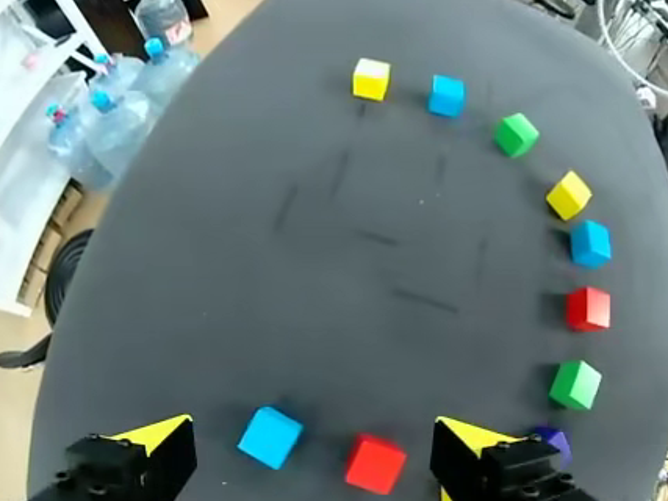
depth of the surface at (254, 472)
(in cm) approximately 19.2 centimetres
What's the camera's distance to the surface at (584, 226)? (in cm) approximately 23.5 centimetres
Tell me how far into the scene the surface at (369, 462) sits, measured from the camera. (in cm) approximately 17.0 centimetres
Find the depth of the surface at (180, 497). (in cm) approximately 18.1 centimetres
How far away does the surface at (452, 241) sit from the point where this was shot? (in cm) approximately 25.5 centimetres
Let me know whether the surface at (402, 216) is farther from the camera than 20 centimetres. yes
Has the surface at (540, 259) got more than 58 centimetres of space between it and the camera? no
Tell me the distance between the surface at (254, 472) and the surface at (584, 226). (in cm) approximately 34.2 centimetres
